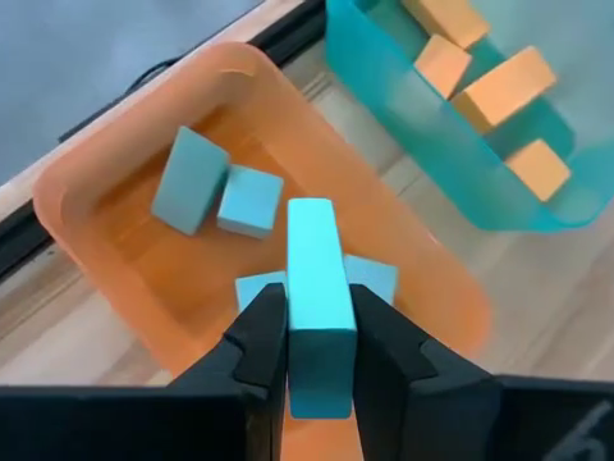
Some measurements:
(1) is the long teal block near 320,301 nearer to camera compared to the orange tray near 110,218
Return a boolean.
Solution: true
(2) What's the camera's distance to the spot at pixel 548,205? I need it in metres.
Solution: The depth is 0.258 metres.
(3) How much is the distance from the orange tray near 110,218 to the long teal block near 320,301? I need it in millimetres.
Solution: Just about 183 millimetres.
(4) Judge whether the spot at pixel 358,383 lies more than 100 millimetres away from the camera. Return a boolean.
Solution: false
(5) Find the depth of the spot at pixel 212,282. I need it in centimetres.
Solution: Somewhere near 23.6 centimetres.
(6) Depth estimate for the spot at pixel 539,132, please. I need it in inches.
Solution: I'd say 11.7 inches.
